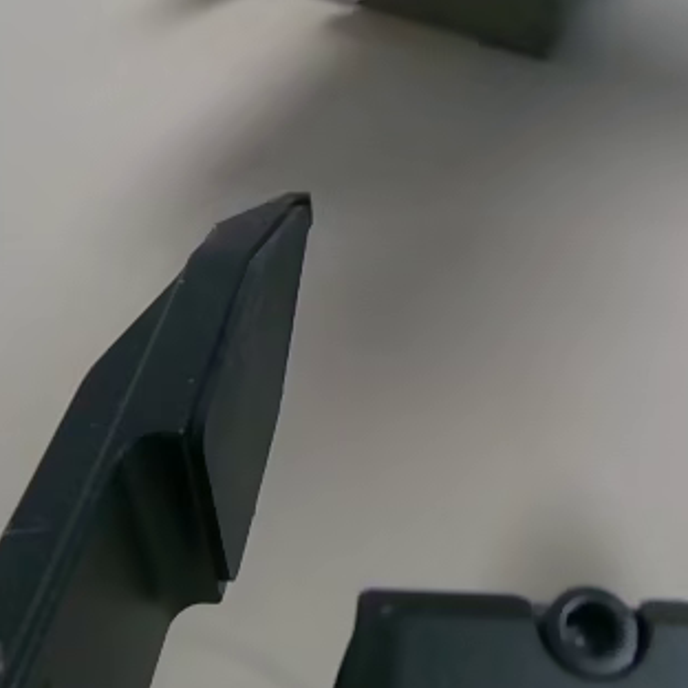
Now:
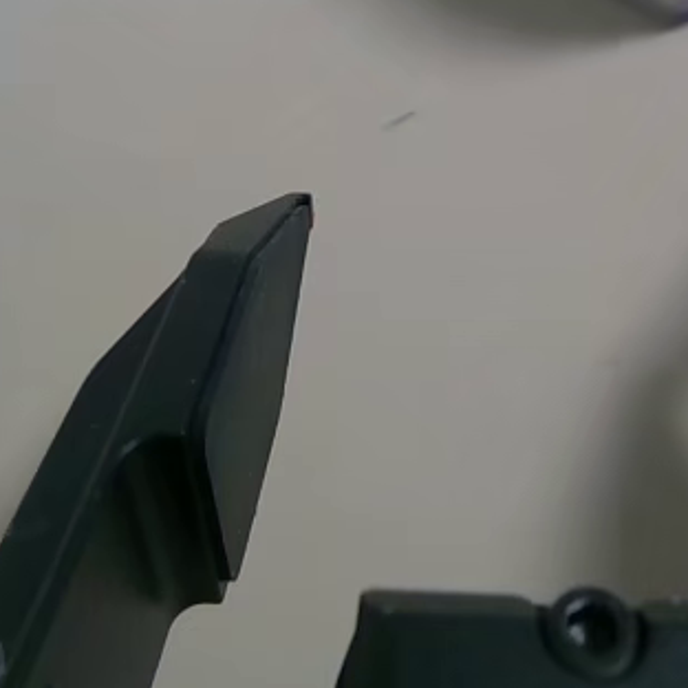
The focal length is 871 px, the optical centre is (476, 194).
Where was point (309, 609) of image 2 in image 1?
out of view
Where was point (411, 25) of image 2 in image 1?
out of view
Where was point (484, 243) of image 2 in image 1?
out of view
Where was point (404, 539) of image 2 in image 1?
[40, 98]
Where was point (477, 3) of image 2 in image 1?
out of view
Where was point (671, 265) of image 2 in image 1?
out of view
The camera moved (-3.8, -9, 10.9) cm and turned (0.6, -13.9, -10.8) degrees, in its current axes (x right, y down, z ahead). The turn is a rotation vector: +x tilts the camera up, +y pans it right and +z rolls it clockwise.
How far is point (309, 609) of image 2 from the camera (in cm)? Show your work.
Match in image 1: out of view, so can't triangulate
Depth ≈ 12.5 cm
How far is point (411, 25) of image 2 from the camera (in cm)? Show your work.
Match in image 1: out of view, so can't triangulate
Depth ≈ 21.4 cm
